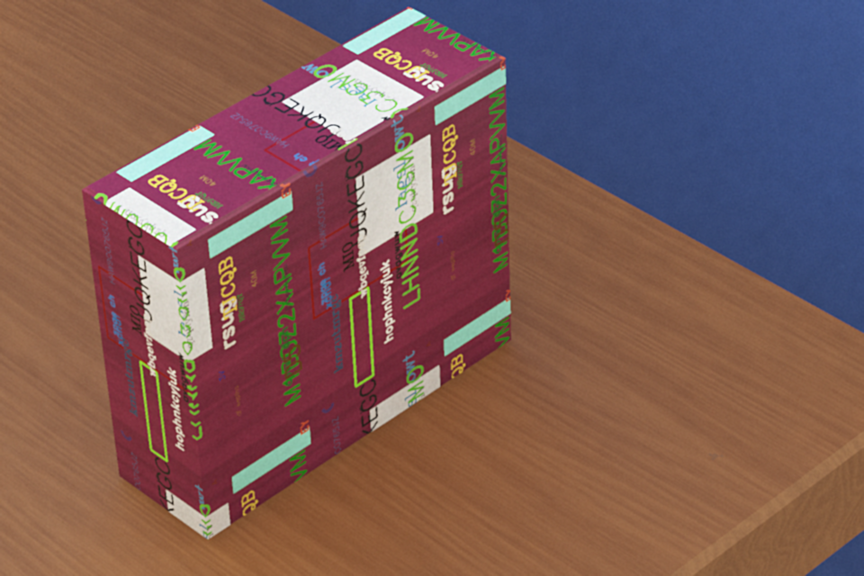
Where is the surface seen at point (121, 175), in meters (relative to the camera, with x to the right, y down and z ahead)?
(-0.061, -0.022, 0.582)

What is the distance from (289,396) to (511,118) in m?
0.226

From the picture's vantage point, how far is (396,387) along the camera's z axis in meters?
0.634

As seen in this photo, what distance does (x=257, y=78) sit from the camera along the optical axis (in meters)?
0.744

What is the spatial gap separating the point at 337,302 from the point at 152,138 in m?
0.134

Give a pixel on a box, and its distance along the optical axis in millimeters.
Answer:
(302,266), 593 millimeters

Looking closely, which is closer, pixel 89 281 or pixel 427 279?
pixel 427 279

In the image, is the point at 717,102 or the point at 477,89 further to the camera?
the point at 717,102

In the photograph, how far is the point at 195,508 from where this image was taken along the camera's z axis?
0.607 metres

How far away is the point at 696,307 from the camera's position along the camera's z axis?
26.21 inches

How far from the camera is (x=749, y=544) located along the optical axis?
2.008 ft

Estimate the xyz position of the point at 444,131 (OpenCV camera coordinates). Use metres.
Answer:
(0.002, -0.032, 0.607)

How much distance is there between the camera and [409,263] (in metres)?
0.618

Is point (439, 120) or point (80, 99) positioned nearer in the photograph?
point (439, 120)

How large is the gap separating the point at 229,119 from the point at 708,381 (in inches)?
4.92

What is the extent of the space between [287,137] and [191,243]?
3.7cm

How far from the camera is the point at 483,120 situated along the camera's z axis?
0.615 meters

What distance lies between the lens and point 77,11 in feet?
2.531
